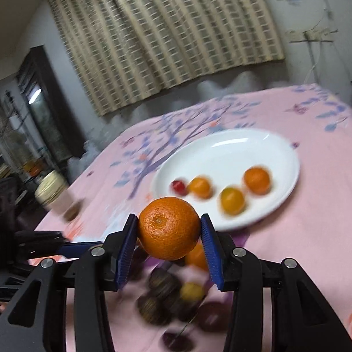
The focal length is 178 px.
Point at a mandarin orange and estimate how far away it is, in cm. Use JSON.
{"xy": [169, 227], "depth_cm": 10.5}
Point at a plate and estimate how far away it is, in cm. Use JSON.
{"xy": [241, 147], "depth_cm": 34.4}
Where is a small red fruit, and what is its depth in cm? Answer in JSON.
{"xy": [178, 187], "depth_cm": 29.5}
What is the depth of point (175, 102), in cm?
116.2
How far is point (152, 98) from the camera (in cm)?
119.3
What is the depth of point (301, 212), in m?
0.181
